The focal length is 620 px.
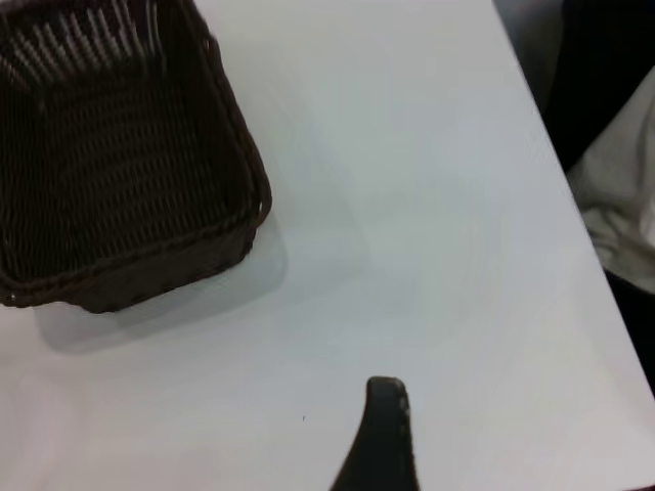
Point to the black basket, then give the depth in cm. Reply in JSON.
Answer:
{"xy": [112, 164], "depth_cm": 56.4}

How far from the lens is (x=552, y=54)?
3.065ft

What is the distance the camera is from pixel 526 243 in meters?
0.539

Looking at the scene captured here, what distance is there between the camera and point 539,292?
1.701 ft

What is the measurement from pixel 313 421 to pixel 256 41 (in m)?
0.391

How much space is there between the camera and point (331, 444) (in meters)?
0.459

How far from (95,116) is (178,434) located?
0.310 metres

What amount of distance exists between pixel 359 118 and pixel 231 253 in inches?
8.15

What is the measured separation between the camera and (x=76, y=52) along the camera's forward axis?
585mm

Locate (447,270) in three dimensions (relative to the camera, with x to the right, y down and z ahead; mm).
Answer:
(106, 17, 526)

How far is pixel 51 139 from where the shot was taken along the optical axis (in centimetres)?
57.5

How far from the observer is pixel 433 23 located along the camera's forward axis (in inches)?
25.99

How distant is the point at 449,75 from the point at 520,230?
0.184m

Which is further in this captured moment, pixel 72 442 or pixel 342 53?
pixel 342 53

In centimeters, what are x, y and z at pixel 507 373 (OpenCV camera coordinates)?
(14.3, 9.5, 48.6)

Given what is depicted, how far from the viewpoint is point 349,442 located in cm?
46.1
